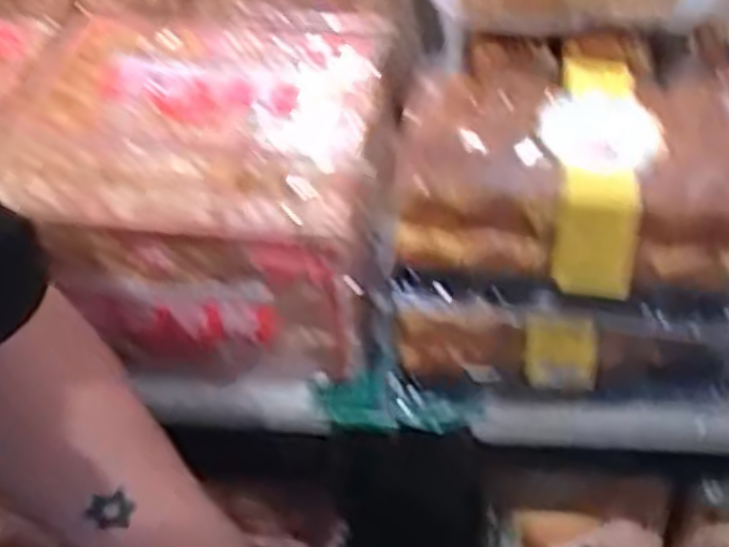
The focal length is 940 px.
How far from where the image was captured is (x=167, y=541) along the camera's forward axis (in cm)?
44.3

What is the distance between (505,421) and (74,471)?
26.3cm

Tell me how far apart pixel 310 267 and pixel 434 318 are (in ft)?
0.253

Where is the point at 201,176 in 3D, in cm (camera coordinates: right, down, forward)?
(-9.3, -5.7, 54.5)

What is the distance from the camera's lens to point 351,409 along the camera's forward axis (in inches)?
23.31

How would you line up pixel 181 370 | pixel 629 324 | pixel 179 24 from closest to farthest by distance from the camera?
pixel 629 324 → pixel 181 370 → pixel 179 24

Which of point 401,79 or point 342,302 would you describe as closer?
point 342,302

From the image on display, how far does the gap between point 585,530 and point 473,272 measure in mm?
303

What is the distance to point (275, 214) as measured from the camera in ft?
1.699

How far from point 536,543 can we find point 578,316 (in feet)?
0.927

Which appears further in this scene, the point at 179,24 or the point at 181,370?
the point at 179,24

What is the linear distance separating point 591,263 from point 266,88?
0.248m

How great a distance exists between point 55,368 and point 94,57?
305 mm

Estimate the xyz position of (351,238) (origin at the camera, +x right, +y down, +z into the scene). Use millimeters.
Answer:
(-7, -20, 513)

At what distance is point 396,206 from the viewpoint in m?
0.516

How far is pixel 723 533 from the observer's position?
2.403 ft

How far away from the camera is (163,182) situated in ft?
1.776

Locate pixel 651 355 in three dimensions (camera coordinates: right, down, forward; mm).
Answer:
(172, 48, 562)

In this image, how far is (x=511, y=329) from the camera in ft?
1.777

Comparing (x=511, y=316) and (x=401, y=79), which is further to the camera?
(x=401, y=79)

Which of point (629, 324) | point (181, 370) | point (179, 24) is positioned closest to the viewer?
point (629, 324)

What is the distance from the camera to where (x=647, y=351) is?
56.1cm

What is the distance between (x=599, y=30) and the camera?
1.868 ft
